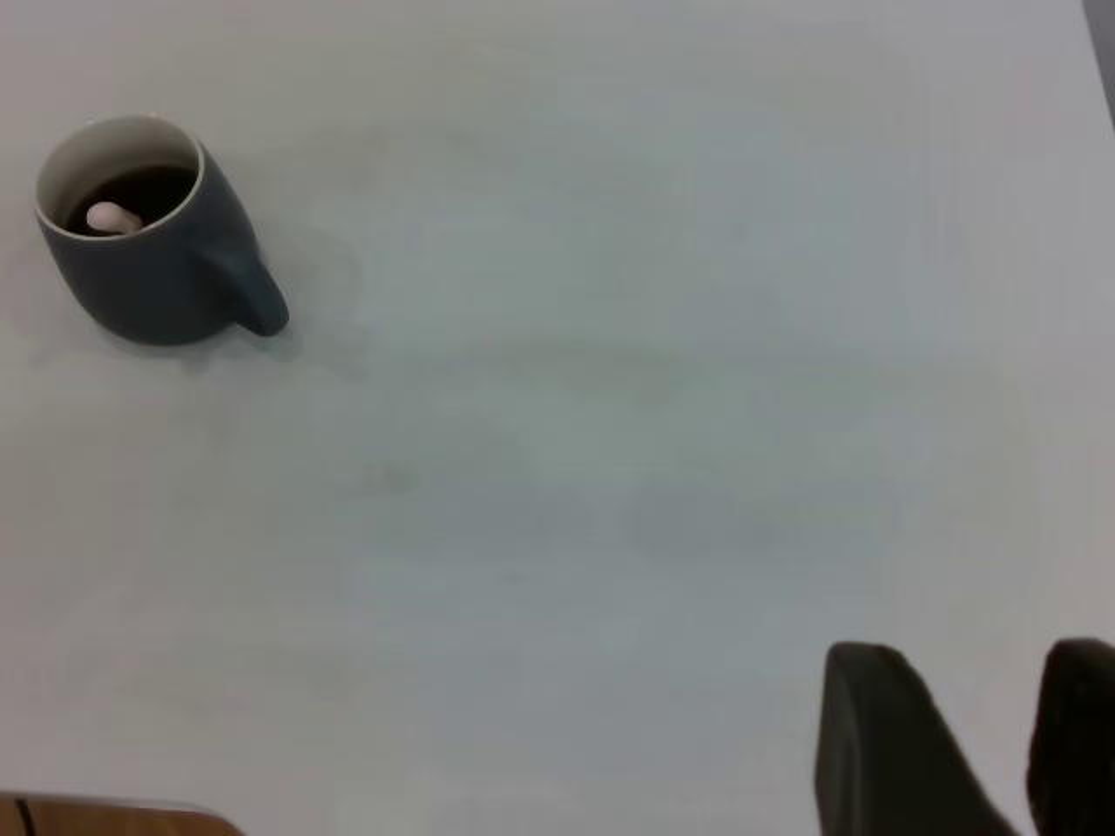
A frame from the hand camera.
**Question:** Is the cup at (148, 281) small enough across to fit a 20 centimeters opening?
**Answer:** yes

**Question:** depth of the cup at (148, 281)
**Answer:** around 516 millimeters

